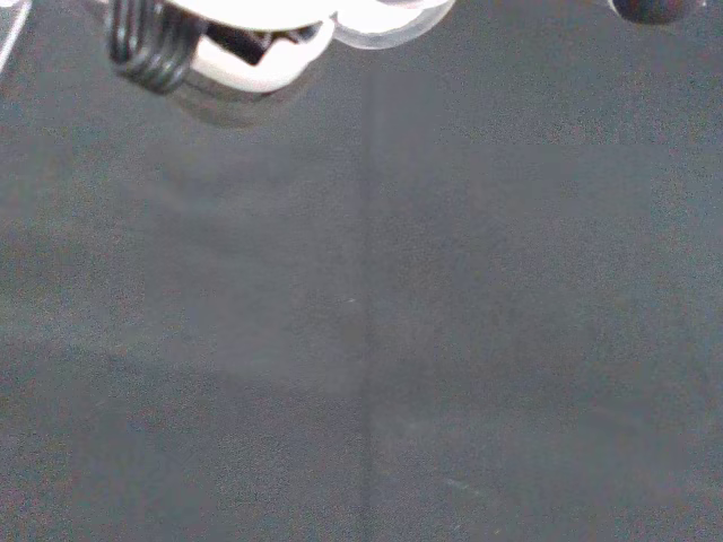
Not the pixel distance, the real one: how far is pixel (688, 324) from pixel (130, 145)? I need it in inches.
14.0 inches.
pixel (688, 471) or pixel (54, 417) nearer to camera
Pixel (54, 417).
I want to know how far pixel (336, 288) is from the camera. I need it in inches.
14.4 inches.
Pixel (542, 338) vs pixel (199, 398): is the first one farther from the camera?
Yes.
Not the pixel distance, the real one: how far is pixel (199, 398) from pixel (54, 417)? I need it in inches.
2.3 inches.
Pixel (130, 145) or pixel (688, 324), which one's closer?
Pixel (130, 145).
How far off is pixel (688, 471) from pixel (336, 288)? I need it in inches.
8.6 inches.
